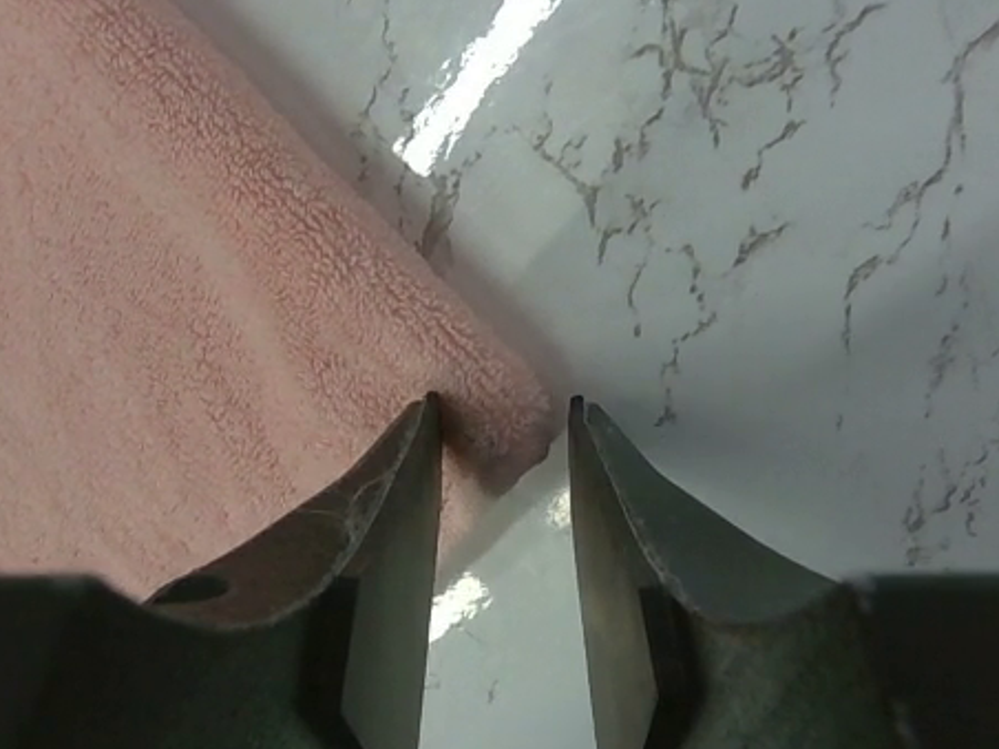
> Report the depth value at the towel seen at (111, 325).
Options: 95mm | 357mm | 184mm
184mm
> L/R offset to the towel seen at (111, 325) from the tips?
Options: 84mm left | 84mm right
84mm left
